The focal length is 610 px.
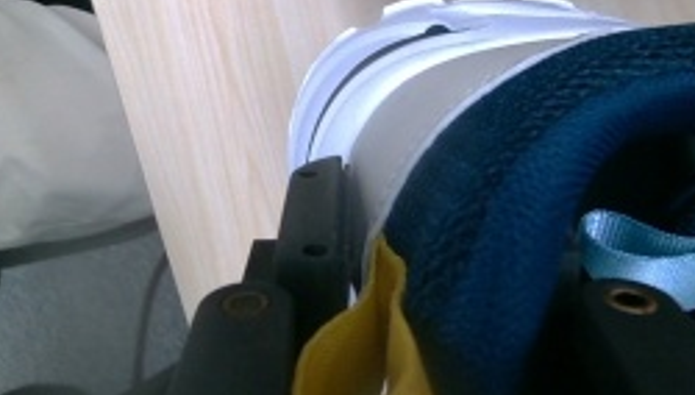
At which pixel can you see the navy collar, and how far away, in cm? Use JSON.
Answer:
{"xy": [618, 101], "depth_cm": 8.0}

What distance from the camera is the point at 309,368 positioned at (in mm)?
67

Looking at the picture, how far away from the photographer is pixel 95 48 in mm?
479

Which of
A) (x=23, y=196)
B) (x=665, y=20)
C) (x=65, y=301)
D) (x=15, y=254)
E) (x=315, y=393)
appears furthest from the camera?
(x=65, y=301)

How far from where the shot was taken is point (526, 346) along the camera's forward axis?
0.074m

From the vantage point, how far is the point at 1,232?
0.486 m

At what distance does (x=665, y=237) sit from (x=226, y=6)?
0.325 m

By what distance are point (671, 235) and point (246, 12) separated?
1.050 feet

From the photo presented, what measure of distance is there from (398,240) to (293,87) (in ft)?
1.000

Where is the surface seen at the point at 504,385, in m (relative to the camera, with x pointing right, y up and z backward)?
(0.019, -0.022, -0.073)

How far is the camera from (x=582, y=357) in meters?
0.069

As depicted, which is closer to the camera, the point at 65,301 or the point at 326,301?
the point at 326,301

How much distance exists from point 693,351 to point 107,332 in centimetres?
120.5

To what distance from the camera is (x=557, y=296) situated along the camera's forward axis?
0.259 ft

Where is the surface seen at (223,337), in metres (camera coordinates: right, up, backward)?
(-0.014, -0.016, -0.068)

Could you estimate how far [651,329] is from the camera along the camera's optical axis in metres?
0.068

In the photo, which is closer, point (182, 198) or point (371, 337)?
point (371, 337)

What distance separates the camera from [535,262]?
0.075 m
